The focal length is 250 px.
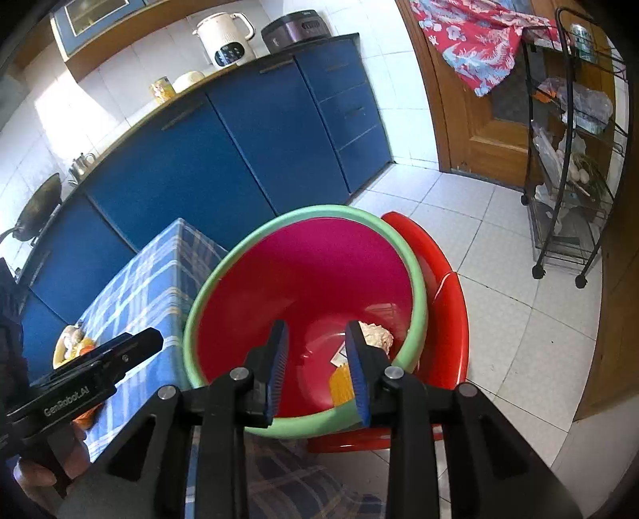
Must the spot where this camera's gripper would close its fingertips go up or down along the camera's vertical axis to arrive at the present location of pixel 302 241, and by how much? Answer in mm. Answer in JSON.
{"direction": "up", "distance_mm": 66}

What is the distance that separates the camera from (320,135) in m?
0.91

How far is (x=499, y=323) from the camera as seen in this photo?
1.840 ft

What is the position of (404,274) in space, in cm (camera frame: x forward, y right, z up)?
(22.9, 8.4, -1.0)

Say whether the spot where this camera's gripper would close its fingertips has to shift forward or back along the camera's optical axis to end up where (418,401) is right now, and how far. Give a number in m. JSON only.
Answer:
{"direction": "back", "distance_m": 0.068}

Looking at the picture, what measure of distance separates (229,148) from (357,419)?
2.615 feet

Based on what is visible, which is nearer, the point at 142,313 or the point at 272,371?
the point at 272,371

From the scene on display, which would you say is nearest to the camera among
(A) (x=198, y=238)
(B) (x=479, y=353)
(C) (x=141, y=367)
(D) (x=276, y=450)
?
(C) (x=141, y=367)

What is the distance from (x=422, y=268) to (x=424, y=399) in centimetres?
20.2

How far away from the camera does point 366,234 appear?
0.879 ft

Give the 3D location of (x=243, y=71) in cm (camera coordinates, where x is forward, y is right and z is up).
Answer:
(59.6, -24.5, 63.7)

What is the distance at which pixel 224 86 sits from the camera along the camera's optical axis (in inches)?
23.05

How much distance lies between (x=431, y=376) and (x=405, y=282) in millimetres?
96

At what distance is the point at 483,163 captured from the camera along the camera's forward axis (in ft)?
2.88

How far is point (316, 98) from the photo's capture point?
818mm

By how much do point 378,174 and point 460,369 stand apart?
1.27 metres

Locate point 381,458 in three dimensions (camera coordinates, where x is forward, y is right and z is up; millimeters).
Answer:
(461, 161, -492)

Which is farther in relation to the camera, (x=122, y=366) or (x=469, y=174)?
(x=469, y=174)

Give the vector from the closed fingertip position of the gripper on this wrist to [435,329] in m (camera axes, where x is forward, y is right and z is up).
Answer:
(0.078, 0.110, -0.025)

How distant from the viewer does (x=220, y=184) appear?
0.72 meters

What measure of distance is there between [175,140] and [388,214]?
643 millimetres

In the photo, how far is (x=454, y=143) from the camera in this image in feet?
3.00

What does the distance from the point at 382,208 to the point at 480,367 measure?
788 millimetres

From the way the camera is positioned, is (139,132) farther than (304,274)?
Yes

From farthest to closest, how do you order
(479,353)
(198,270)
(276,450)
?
(479,353) > (198,270) > (276,450)

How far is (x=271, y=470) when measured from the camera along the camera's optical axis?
0.663ft

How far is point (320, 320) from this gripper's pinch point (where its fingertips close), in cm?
31.4
